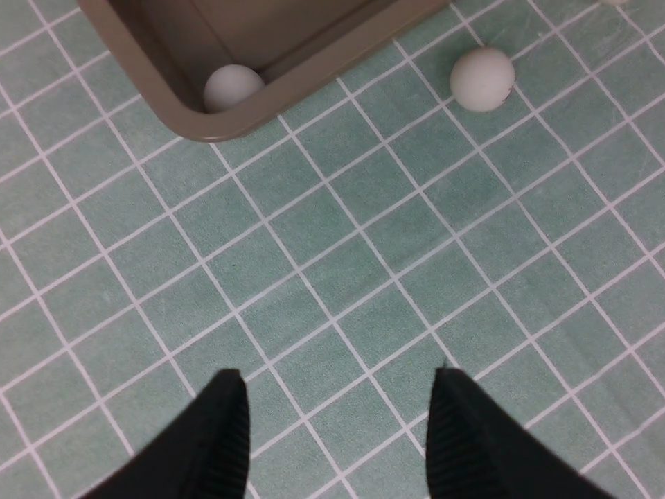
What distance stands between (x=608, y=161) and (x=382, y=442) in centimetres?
23.0

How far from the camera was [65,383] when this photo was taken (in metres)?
0.371

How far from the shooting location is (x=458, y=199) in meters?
0.400

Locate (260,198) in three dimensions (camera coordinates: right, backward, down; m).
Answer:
(-0.046, -0.398, -0.032)

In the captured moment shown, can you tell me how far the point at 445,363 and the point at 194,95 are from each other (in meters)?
0.230

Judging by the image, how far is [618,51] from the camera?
1.394ft

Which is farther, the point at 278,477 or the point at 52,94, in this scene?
the point at 52,94

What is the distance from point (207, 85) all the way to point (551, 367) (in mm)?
268

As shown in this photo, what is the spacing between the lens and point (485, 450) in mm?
86

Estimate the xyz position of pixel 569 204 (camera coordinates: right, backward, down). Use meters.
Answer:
(0.150, -0.401, -0.028)

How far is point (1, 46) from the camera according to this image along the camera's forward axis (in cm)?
41.7

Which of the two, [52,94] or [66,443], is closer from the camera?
[66,443]

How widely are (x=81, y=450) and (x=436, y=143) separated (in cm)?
28.7

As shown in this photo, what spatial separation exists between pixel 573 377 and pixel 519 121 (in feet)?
0.543

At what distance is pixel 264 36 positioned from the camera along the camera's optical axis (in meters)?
0.415

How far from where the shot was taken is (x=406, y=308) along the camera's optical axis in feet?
1.261

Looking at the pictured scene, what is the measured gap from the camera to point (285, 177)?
40.1cm

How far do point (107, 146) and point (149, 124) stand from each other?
1.18 inches

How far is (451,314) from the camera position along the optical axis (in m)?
0.384

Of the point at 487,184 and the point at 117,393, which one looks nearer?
the point at 117,393

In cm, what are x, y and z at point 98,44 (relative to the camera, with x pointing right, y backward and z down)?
(-15.6, -41.9, -13.7)
